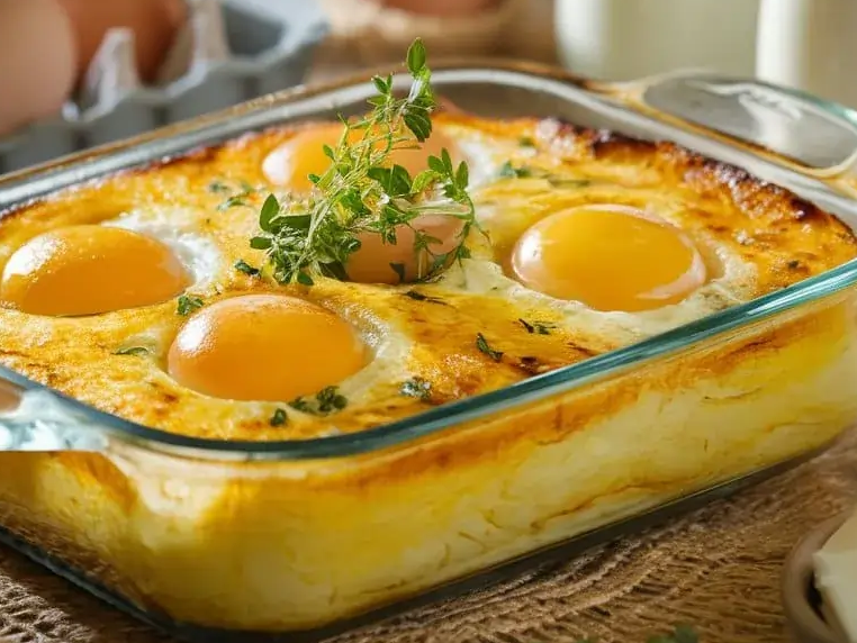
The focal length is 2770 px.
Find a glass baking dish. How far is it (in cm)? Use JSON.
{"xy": [418, 465], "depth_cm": 57.3}
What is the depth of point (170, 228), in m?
0.671
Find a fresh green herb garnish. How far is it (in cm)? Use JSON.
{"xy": [371, 191], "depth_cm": 64.5}
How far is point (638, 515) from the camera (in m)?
0.619
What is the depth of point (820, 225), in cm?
66.4
